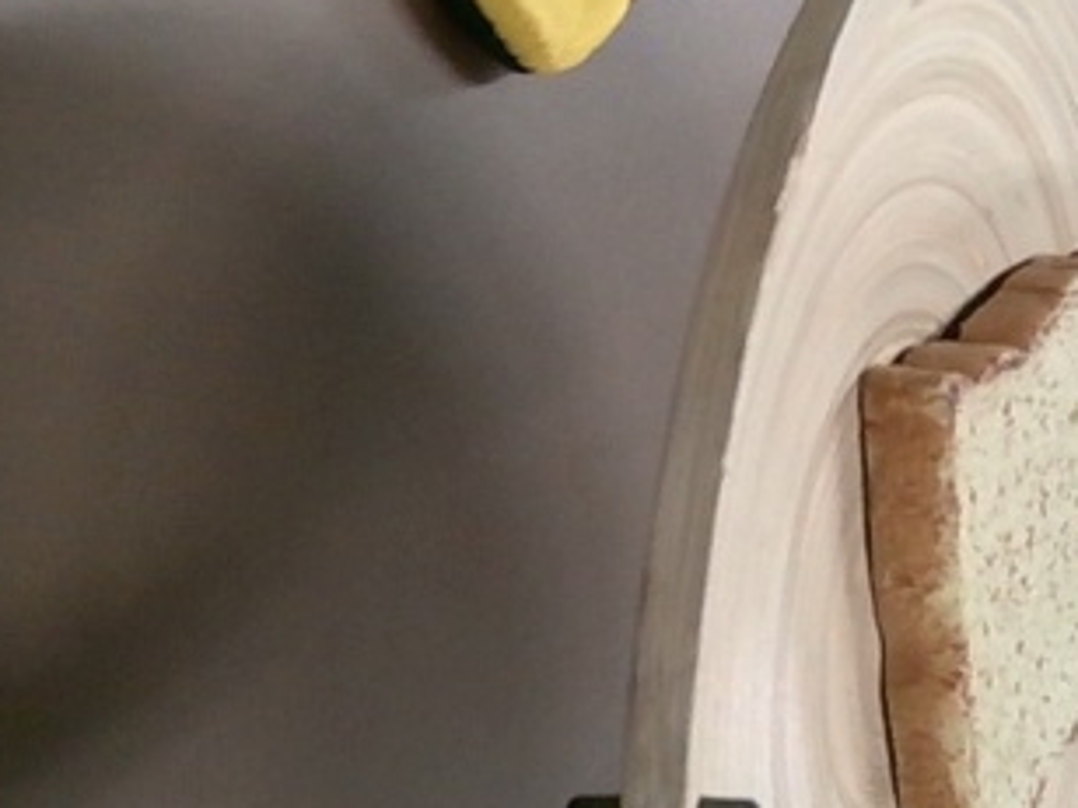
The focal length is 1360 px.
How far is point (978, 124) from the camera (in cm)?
26.5
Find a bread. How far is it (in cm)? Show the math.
Position in the image: (1023, 435)
Edges: (1017, 268), (1047, 774)
Size in pixels = √((1047 - 1017)² + (774 - 268)²) = 507 px
True size ≈ 11.0 cm
Distance = focal length · true size / size in pixels = 1360 · 11.0 / 507 = 29.5 cm
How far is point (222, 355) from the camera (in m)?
0.25
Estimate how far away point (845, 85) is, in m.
0.21
